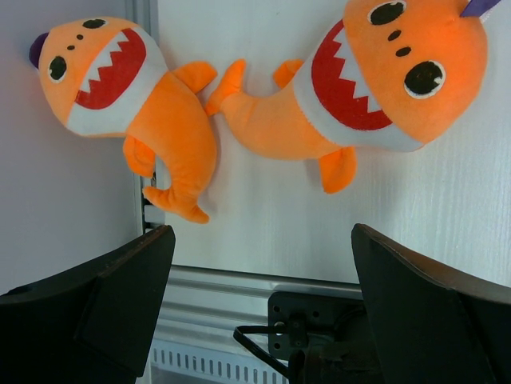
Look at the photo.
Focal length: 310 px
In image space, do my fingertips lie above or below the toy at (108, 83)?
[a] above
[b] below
b
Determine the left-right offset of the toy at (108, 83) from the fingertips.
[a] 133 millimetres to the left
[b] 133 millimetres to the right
a
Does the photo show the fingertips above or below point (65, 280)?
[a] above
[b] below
a
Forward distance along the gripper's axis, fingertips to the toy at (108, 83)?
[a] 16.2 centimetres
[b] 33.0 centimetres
a
